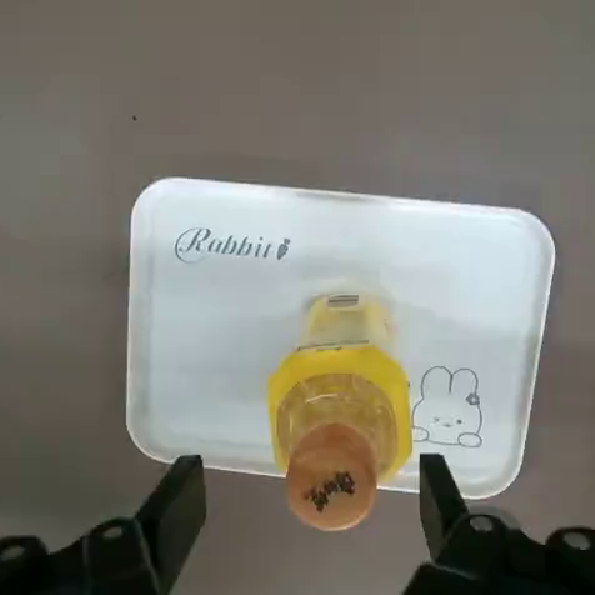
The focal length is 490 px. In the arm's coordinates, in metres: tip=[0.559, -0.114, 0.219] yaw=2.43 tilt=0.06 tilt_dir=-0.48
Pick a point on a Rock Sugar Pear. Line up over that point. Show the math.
Rock Sugar Pear: at (339, 414)
Spot straight below the gripper: (315, 466)
Gap right in the image: about 0.006 m
Gap up in the image: about 0.011 m
Image right, in the arm's axes = (cos(yaw), sin(yaw)) = (cos(2.43), sin(2.43)) = (-0.757, 0.653)
Image up, in the arm's axes = (-sin(yaw), cos(yaw)) = (-0.653, -0.757)
Move = gap right * image right + gap up * image up = 0.006 * (-0.757, 0.653) + 0.011 * (-0.653, -0.757) = (-0.012, -0.004) m
Goal = tip + move = (0.559, -0.114) + (-0.012, -0.004) = (0.547, -0.118) m
Length of the move = sqrt((-0.012)^2 + (-0.004)^2) = 0.013 m
Lined up before the move (within 0.02 m)? 0.013 < 0.02, so yes
